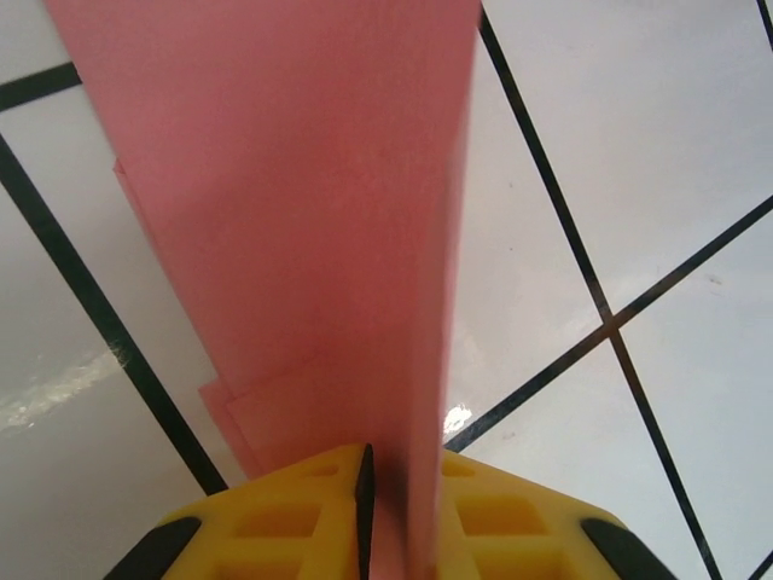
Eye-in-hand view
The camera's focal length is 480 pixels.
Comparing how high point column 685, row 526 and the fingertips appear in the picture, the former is lower.
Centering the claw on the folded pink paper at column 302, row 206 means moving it 0.02 m left and 0.05 m up.
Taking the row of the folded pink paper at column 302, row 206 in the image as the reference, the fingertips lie below it.
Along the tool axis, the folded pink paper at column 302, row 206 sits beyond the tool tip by 0.02 m.
